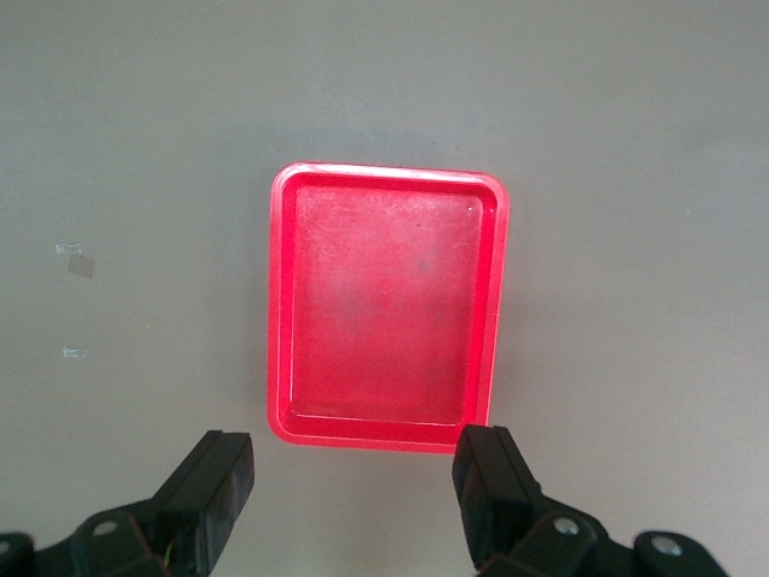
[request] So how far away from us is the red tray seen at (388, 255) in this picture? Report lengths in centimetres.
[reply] about 55.7 cm
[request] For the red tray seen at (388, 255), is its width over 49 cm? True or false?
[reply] false
